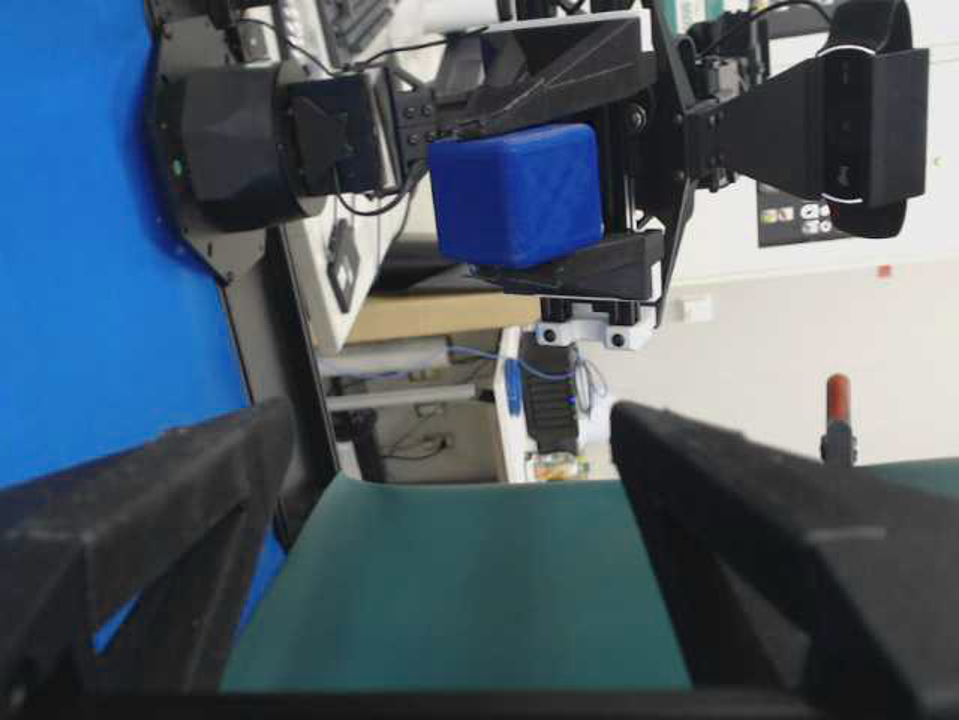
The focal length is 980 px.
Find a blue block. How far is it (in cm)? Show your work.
Position in the image: (517, 201)
Edges: (436, 209), (599, 189)
Span in the image = sqrt((599 - 436)^2 + (209 - 189)^2) = 164 px
True span: about 5.2 cm
Depth = focal length * true span / span in the image = 980 * 5.2 / 164 = 31.1 cm
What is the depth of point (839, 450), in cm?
91.9
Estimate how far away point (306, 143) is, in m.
0.716
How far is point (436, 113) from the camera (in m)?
0.721
